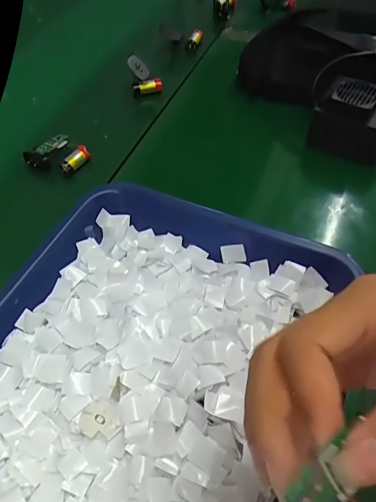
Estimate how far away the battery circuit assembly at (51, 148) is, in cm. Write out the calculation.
Opposite edges: (22, 154), (90, 154)
Real size ≈ 7.3 cm
Size in the image = 90 - 22 = 68 px
Focal length ≈ 400 px
Depth = focal length * real size / size in the image = 400 * 7.3 / 68 = 42.9 cm
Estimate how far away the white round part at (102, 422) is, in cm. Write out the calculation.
Opposite edges: (77, 424), (121, 424)
Real size ≈ 2.9 cm
Size in the image = 121 - 77 = 44 px
Depth = focal length * real size / size in the image = 400 * 2.9 / 44 = 26.4 cm
